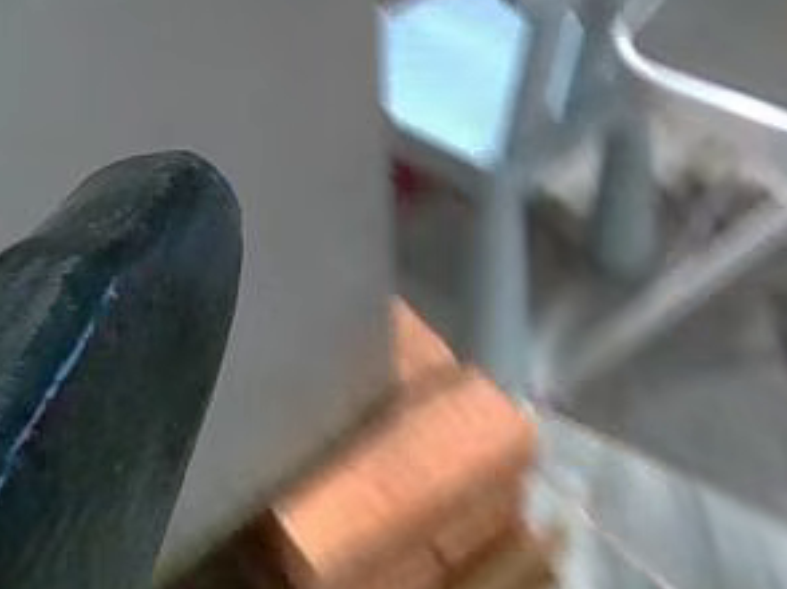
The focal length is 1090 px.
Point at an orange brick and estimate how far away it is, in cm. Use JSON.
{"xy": [378, 501], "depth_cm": 78.8}
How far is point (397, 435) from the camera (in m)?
0.834
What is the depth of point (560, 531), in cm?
94.0
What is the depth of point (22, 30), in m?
0.476
